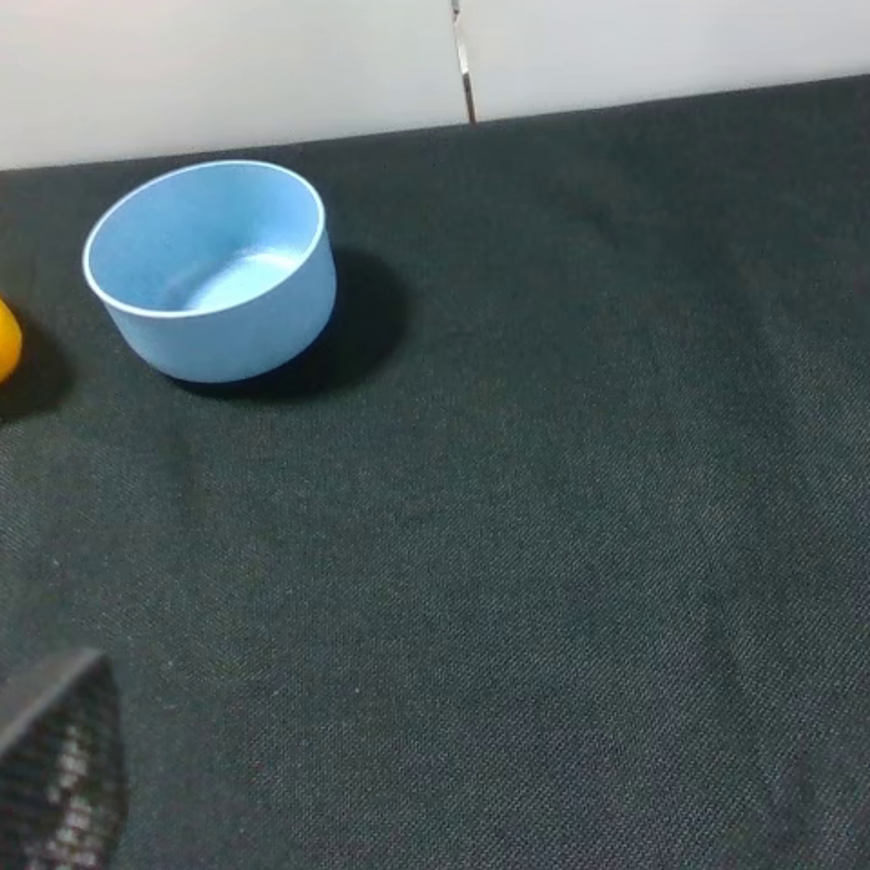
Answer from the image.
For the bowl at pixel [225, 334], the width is 10 centimeters.
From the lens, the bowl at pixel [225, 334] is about 48 centimeters away.
